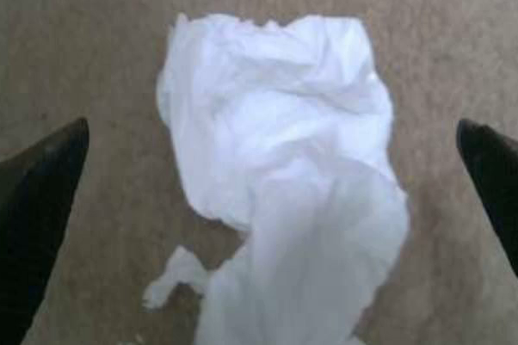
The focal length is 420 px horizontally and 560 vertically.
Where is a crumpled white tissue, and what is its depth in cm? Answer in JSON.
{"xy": [282, 178], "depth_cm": 12.2}
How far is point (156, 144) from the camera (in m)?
0.15
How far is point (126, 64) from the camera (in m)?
0.15
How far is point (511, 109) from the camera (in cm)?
17.1
